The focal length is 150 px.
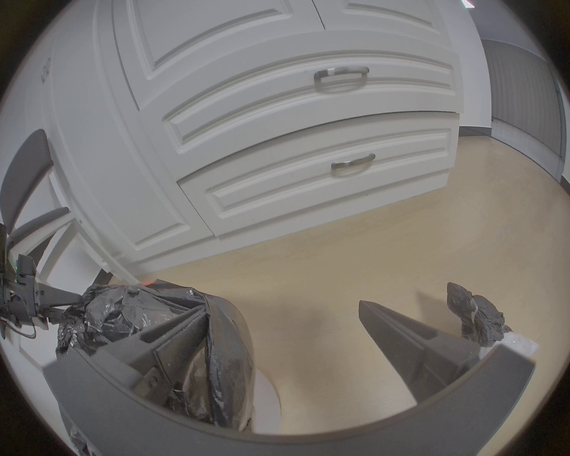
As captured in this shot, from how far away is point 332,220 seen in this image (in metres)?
0.436

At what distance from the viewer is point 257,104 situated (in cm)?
22.9

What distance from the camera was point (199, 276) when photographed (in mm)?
435

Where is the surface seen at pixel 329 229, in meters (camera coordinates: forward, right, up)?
(0.419, 0.126, -0.004)

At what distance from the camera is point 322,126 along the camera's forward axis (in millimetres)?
264

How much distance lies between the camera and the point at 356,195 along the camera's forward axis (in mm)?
384

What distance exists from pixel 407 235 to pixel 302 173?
11.70 inches

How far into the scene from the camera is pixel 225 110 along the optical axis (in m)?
0.228

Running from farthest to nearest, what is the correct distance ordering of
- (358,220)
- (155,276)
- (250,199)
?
(155,276) > (358,220) > (250,199)

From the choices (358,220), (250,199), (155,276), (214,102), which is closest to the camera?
(214,102)

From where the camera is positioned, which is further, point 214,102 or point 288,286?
point 288,286

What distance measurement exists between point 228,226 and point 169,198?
17.0 centimetres

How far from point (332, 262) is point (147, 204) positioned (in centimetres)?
50.8

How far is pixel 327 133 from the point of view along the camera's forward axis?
275mm

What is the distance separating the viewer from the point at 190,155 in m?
0.270

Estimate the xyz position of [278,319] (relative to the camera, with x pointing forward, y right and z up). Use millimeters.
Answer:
(281, -13, -181)

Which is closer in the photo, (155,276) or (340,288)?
(340,288)

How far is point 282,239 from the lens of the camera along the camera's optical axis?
0.449m

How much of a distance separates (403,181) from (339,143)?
0.239 m

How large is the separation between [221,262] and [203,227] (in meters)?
0.125

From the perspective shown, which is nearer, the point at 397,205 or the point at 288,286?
the point at 288,286

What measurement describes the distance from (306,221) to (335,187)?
12.5 centimetres

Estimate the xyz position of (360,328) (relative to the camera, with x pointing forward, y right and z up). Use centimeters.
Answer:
(22.0, 13.0, -17.2)
